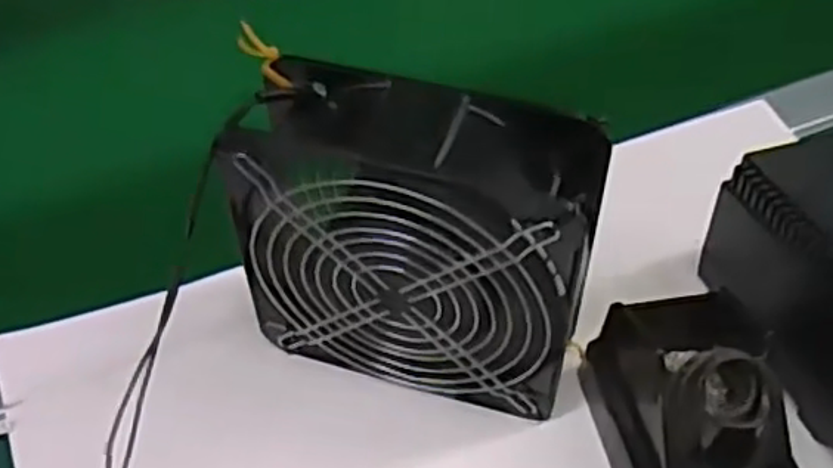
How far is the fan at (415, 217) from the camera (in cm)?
41.6
